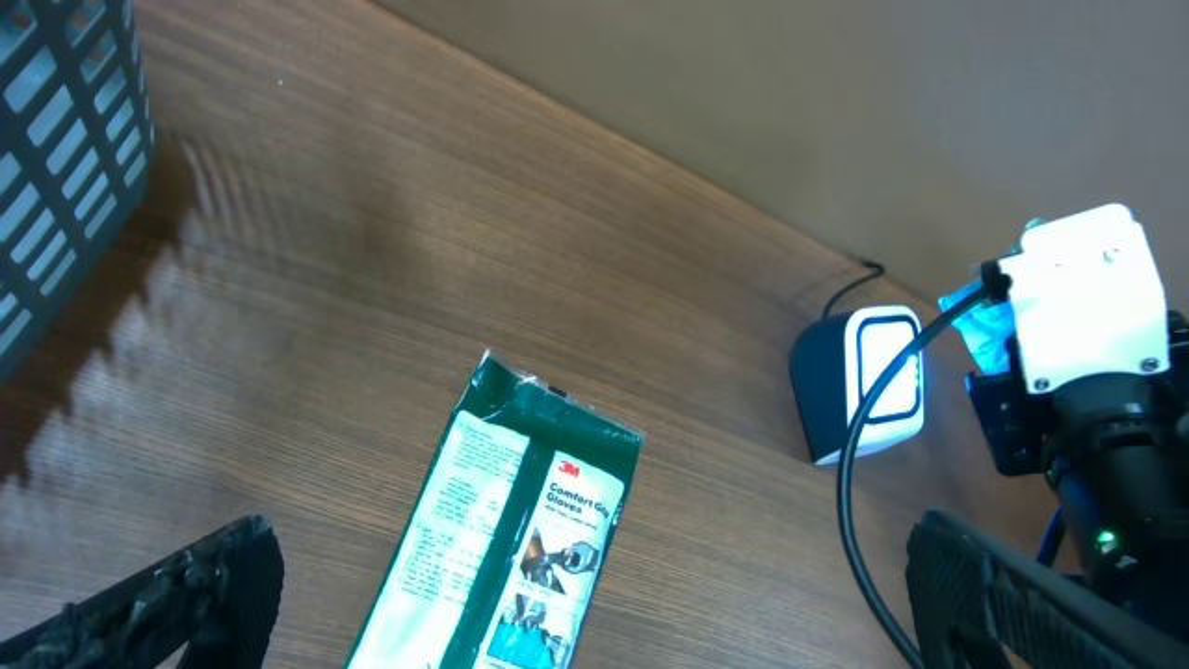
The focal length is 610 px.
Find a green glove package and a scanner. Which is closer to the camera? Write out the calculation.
Green glove package: pixel (511, 547), depth ≈ 39.0 cm
Scanner: pixel (820, 381), depth ≈ 49.7 cm
Comparison: 39.0 < 49.7
Closer to the camera: green glove package
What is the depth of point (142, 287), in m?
0.365
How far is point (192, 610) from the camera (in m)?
0.063
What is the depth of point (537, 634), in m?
0.376
